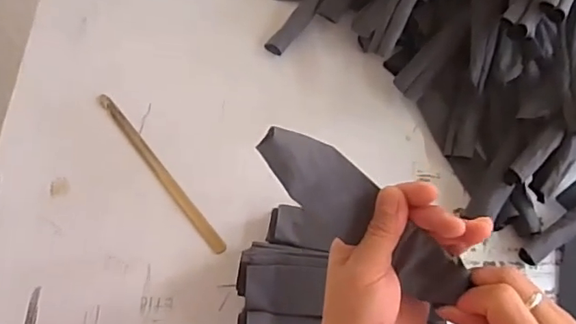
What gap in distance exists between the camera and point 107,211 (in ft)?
2.063

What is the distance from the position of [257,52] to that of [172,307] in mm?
360

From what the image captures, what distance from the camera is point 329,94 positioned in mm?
686

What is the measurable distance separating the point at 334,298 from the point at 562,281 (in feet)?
1.181

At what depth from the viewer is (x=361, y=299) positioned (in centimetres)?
33.2

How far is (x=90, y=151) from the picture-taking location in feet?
2.187

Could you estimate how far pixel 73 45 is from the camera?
75.0 centimetres

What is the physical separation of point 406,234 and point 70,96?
0.527 metres

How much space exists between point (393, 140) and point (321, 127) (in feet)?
0.301

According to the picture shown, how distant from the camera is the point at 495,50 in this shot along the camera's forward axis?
2.050 ft

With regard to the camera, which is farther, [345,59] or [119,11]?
[119,11]

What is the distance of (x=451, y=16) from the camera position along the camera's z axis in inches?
25.75

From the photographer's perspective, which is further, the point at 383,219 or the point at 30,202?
the point at 30,202

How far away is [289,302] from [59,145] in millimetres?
365

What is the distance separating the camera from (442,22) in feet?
2.164

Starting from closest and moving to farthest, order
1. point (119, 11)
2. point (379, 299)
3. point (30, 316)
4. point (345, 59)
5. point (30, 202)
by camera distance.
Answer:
point (379, 299), point (30, 316), point (30, 202), point (345, 59), point (119, 11)

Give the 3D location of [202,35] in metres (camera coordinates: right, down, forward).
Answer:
(-0.125, -0.183, 0.771)

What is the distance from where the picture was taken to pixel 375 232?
1.143 feet

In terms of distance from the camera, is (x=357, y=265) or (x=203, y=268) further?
(x=203, y=268)

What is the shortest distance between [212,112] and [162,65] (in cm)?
11.5

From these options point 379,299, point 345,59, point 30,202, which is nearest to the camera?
point 379,299

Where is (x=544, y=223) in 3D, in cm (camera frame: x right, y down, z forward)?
(29.6, 7.2, 61.4)

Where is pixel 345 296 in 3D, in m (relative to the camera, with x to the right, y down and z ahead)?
(0.037, 0.086, 0.341)
